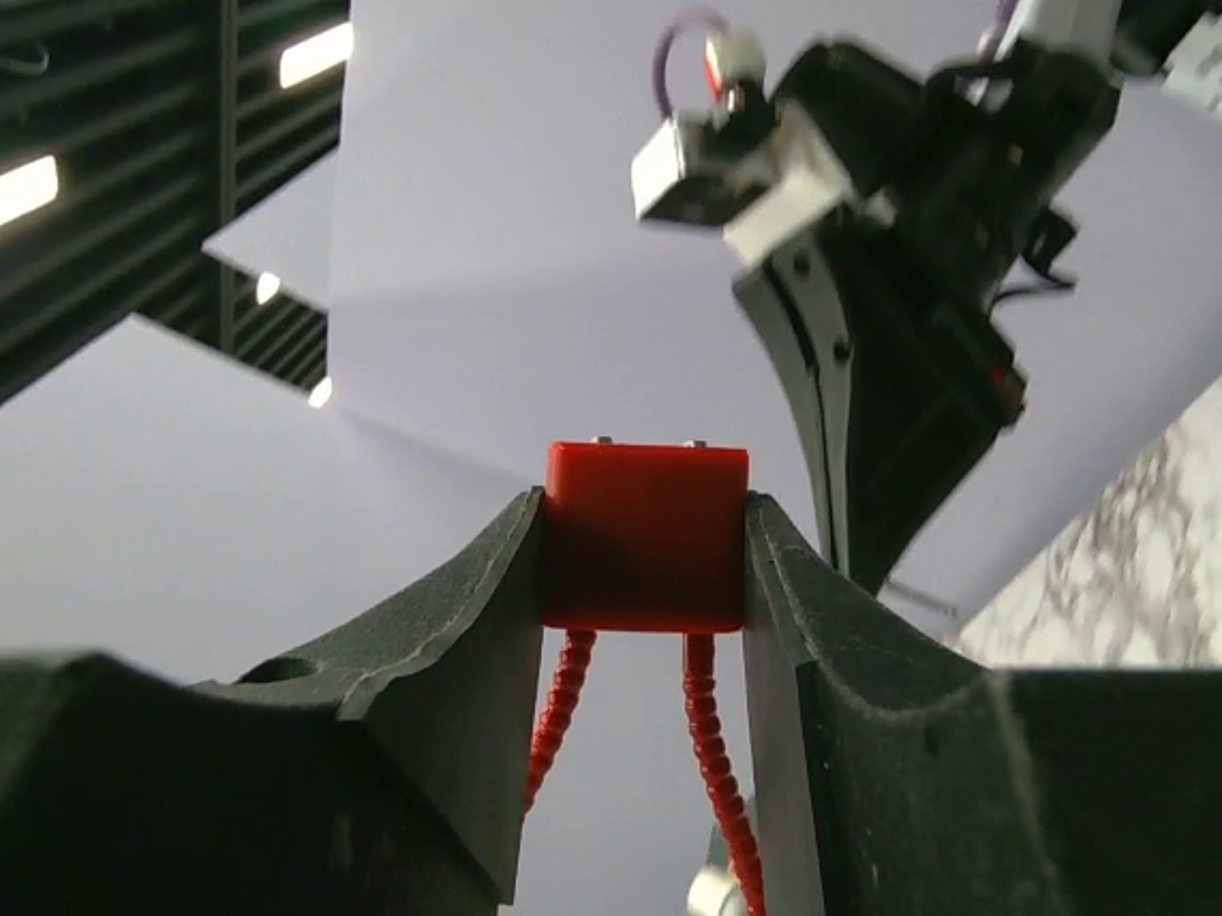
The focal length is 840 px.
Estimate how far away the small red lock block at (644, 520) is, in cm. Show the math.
True span ~ 2.9 cm
Endpoints: (641, 629), (647, 445)
Apparent span = sqrt((647 - 641)**2 + (629 - 445)**2) = 184 px
Depth = focal length * true span / apparent span = 840 * 2.9 / 184 = 13.2 cm
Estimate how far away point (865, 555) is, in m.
0.275
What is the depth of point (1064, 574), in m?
0.981
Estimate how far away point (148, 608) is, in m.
0.843
